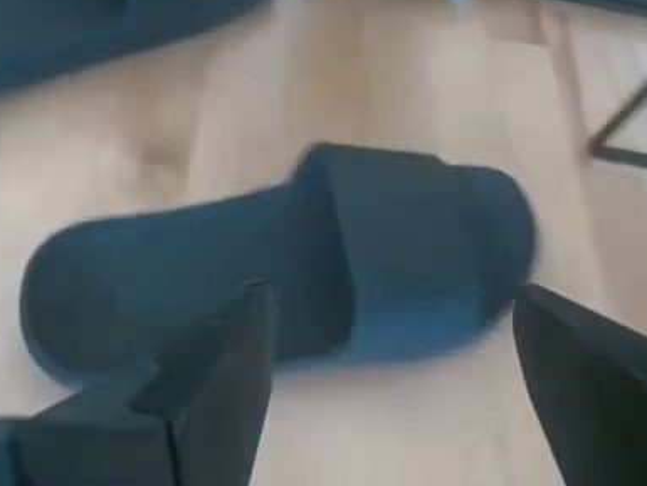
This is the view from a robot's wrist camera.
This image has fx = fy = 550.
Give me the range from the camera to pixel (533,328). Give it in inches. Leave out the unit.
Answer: 3.8
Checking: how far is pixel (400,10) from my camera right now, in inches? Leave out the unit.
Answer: 14.4
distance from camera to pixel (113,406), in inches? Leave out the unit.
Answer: 2.4
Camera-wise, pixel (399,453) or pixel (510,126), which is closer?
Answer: pixel (399,453)
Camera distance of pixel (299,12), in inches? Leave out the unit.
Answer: 13.7
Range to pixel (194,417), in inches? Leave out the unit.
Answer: 2.5
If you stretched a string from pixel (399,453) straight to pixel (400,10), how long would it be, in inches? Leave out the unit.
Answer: 11.0
